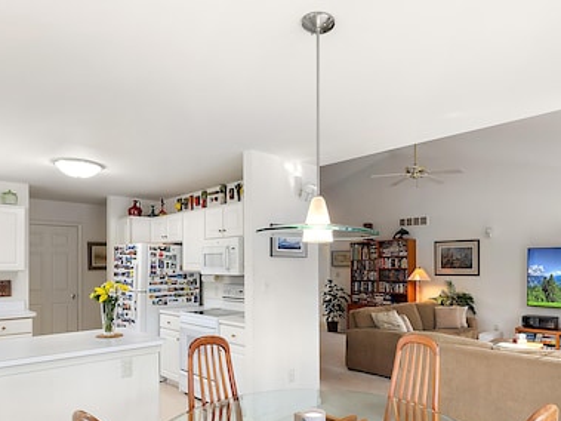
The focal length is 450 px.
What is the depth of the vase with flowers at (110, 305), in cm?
298.5
